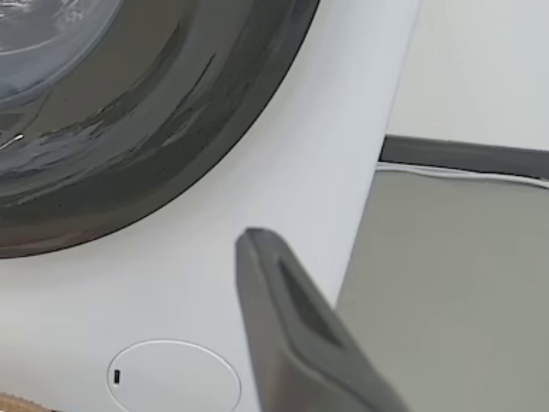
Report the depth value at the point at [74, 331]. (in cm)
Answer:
54.2 centimeters
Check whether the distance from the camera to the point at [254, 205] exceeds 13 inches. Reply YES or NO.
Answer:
YES
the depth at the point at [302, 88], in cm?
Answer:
42.7 centimeters
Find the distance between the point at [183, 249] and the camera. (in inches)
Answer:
19.5 inches
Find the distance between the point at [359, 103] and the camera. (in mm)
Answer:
435 millimeters
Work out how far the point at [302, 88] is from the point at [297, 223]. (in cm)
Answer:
9.9 centimeters
